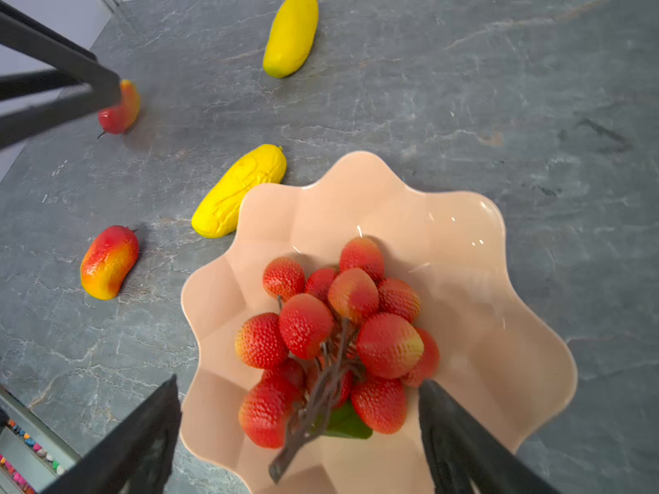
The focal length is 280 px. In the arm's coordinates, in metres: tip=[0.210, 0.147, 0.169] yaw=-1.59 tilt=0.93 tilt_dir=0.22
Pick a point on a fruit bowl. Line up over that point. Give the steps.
Fruit bowl: at (506, 371)
Where the gripper would land: (333, 386)
Error right in the image ≈ 0.098 m
Error up in the image ≈ 0.006 m
Image right, in the arm's axes = (cos(yaw), sin(yaw)) = (cos(-1.59), sin(-1.59)) = (-0.019, -1.000)
Image up, in the arm's axes = (-sin(yaw), cos(yaw)) = (1.000, -0.019)
Move = error right × image right + error up × image up = 0.098 × (-0.019, -1.000) + 0.006 × (1.000, -0.019) = (0.004, -0.098) m
Goal = tip + move = (0.210, 0.147) + (0.004, -0.098) = (0.214, 0.049) m
Length of the move = √(0.004² + (-0.098)²) = 0.098 m
Lined up before moving (within 0.02 m)? 0.098 ≥ 0.02, so no
